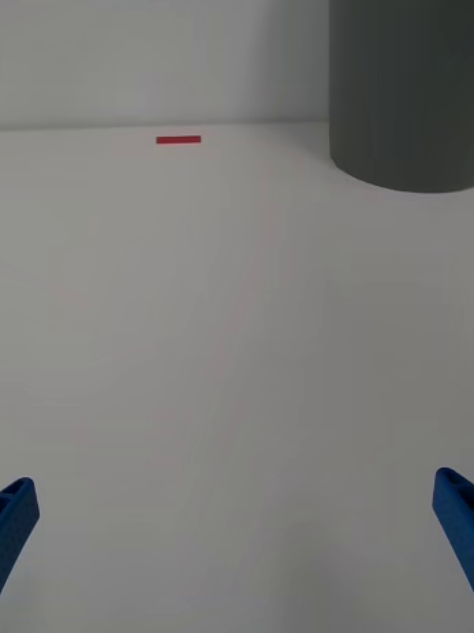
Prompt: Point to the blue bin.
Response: not visible

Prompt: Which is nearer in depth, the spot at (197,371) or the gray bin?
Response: the spot at (197,371)

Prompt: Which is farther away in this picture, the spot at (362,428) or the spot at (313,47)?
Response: the spot at (313,47)

